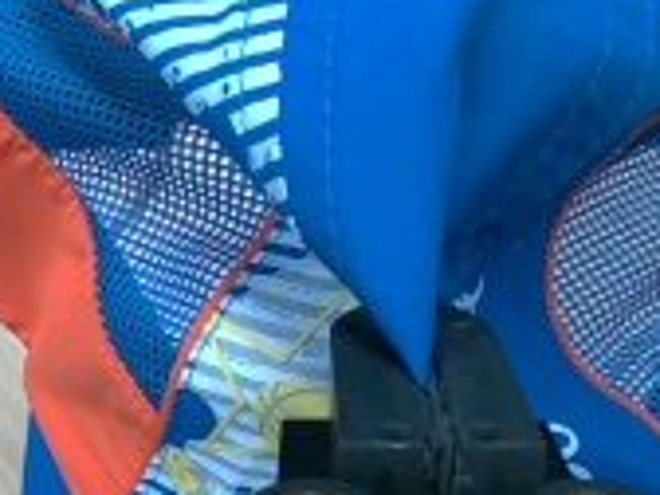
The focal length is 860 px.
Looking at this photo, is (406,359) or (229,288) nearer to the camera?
(406,359)

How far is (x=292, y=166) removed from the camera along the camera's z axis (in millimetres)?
97

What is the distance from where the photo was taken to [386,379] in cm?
9.3

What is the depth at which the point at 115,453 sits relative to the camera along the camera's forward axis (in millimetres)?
143

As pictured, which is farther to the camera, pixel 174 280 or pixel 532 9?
pixel 174 280

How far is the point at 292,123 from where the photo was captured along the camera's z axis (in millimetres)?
98

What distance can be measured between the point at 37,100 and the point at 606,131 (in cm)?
8.4

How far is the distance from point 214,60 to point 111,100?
0.033m

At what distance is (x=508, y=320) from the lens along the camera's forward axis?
13.4 centimetres

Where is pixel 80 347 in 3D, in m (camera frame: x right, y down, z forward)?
(-0.042, 0.017, 0.143)

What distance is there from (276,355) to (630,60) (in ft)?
0.209

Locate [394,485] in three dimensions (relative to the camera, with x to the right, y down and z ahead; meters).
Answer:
(0.006, 0.023, 0.080)

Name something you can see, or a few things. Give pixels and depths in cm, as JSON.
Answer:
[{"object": "blue cap", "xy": [426, 100], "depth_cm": 10.4}]

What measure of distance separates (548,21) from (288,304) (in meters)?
0.053

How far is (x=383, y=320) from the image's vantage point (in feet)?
0.315

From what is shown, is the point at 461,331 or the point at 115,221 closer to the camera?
the point at 461,331

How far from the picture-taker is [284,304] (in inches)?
5.01

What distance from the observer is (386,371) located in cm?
9.4
